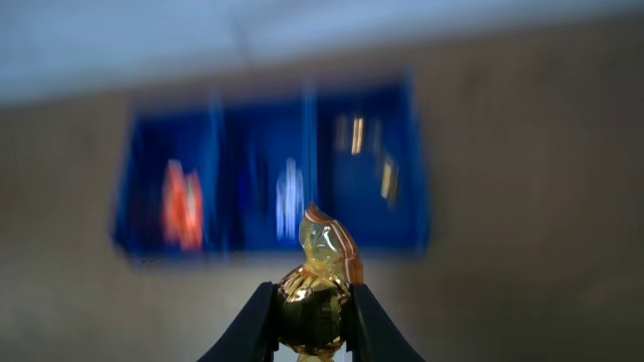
The range from the camera to the gold-wrapped candy located at (320, 277) is 8.6 cm.
The 3D distance between the gold-wrapped candy located at (320, 277) and the tray located at (226, 238) comes to 26.2 cm.
The camera is separated from pixel (198, 256) by 35.7 cm.
The tray located at (226, 238) lies at roughly 32.9 cm from the camera.
From where the picture was taken, pixel (443, 146) is about 38.0 cm away.
Straight-line distance, pixel (198, 256) to pixel (443, 146): 30.1 cm.
The depth of pixel (439, 49) is 42.8 cm.
Looking through the camera, pixel (462, 63) is about 41.5 cm away.
